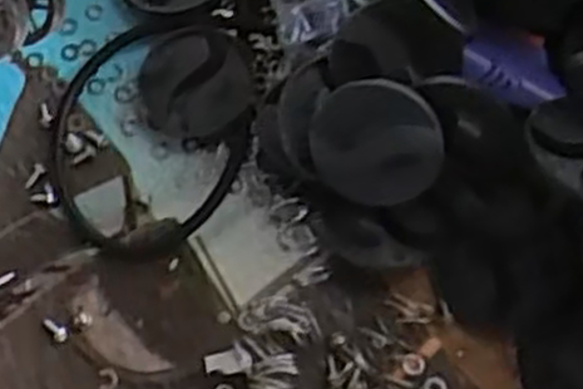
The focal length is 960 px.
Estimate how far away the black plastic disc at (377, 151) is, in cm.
41.1
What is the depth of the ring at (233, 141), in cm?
47.0
